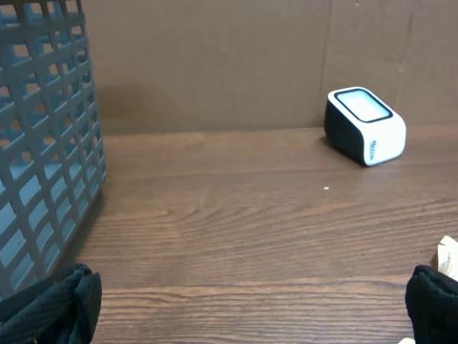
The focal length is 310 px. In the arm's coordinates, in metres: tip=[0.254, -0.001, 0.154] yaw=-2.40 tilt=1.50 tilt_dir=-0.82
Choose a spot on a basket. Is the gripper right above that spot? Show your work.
Basket: pixel (22, 163)
Going straight down, the gripper lands: below the image
Error right in the image ≈ -0.165 m
Error up in the image ≈ 0.136 m
Image right, in the arm's axes = (cos(yaw), sin(yaw)) = (cos(-2.40), sin(-2.40)) = (-0.737, -0.675)
Image up, in the arm's axes = (-sin(yaw), cos(yaw)) = (0.675, -0.737)
Move = error right * image right + error up * image up = -0.165 * (-0.737, -0.675) + 0.136 * (0.675, -0.737) = (0.213, 0.011) m
Target = tip + move = (0.254, -0.001) + (0.213, 0.011) = (0.467, 0.010) m
Length of the move = sqrt(0.213^2 + 0.011^2) = 0.213 m
Lined up (within 0.02 m)? 0.213 >= 0.02, so no
